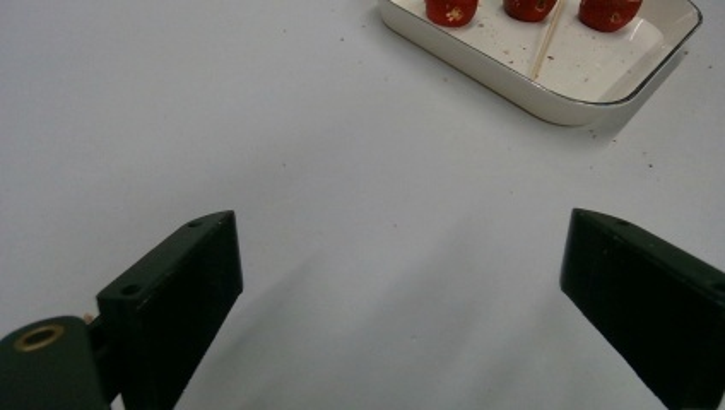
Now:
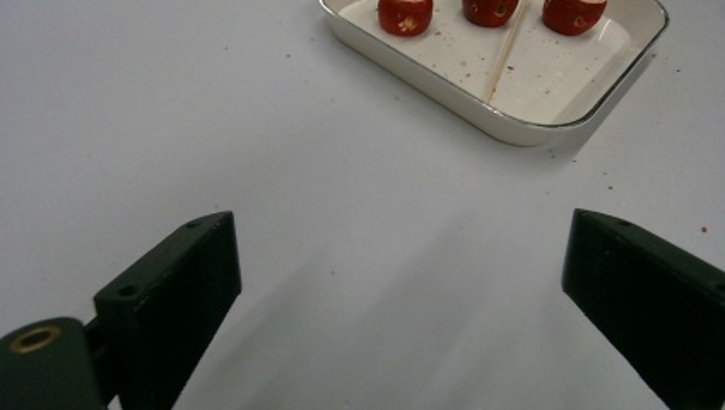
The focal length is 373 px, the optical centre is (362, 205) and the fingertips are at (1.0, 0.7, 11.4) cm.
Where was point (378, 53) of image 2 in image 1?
[428, 38]
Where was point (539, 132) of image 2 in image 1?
[584, 110]
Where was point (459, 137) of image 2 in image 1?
[505, 116]
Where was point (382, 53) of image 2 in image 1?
[432, 37]
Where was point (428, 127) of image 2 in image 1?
[475, 106]
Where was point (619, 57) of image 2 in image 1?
[652, 53]
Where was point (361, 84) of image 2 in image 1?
[411, 66]
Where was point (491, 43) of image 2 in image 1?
[532, 35]
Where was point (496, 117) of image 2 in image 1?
[545, 94]
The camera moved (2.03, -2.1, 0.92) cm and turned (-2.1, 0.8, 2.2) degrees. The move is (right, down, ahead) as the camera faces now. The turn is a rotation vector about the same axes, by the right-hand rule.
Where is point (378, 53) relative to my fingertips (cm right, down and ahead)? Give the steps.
In image 1: (428, 38)
Lens distortion: small
Corrected for the turn = (428, 38) rotated by (2.1, -0.8, -2.2) degrees = (417, 19)
Disparity in x = 417 − 378 = 39 px
Pixels from centre = 417 − 362 = 55 px
Depth = (focal length × move right − pixels from centre × move ahead) / disparity = (373 × 2.03 − 55 × 0.92) / 39 = (757.19 − 50.6) / 39 = 706.59 / 39 = 18.1 cm
Right of the camera = (x − centre x) × depth / focal length = (378 − 362) × 18.1 / 373 = 0.8 cm
Down from the camera = (y − centre y) × depth / focal length = (53 − 205) × 18.1 / 373 = -7.4 cm
Offset = (right, down, depth) − fingertips = (0.8, -7.4, 18.1) − (1.0, 0.7, 11.4) = (-0.2, -8.1, 6.7) cm
Between the fingers? no
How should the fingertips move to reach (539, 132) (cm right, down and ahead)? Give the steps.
In image 1: (584, 110)
Lens distortion: small
Corrected for the turn = (584, 110) rotated by (2.1, -0.8, -2.2) degrees = (575, 88)
Disparity in y = 88 − 132 = -44 px
Pixels from centre = 88 − 205 = -117 px
Depth = (focal length × move down − pixels from centre × move ahead) / disparity = (373 × (-2.1) − (-117) × 0.92) / (-44) = (-783.3 − (-107.64)) / (-44) = -675.66 / (-44) = 15.4 cm
Right of the camera = (x − centre x) × depth / focal length = (539 − 362) × 15.4 / 373 = 7.3 cm
Down from the camera = (y − centre y) × depth / focal length = (132 − 205) × 15.4 / 373 = -3.0 cm
Offset = (right, down, depth) − fingertips = (7.3, -3.0, 15.4) − (1.0, 0.7, 11.4) = (6.3, -3.7, 4.0) cm
Between the fingers? no
